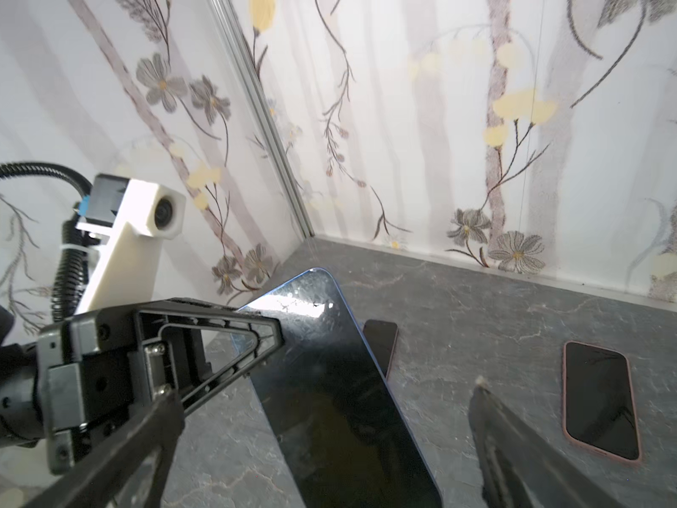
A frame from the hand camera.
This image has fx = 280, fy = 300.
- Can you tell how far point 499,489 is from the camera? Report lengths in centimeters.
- Approximately 8.4 centimeters
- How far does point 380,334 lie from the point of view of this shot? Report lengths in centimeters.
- Approximately 59.5 centimeters
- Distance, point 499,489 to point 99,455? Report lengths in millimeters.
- Approximately 103 millimeters
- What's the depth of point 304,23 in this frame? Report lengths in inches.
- Approximately 22.7 inches
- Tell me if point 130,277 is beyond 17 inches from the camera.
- Nope
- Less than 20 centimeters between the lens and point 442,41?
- Nope
